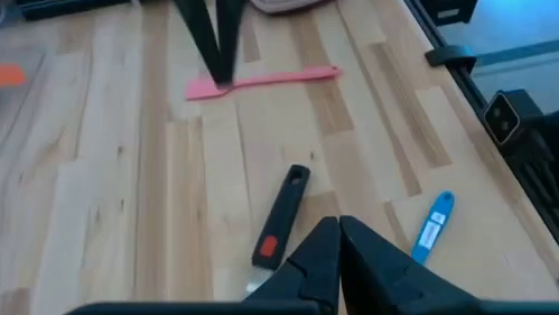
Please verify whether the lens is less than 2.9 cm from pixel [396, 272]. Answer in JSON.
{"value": false}
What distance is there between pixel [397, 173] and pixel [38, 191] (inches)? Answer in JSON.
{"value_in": 16.0}
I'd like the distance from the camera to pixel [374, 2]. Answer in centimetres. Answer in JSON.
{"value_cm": 55.3}
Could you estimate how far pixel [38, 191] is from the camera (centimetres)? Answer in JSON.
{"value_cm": 43.4}
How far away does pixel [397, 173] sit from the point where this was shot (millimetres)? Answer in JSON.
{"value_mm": 379}
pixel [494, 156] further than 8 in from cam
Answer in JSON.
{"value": true}
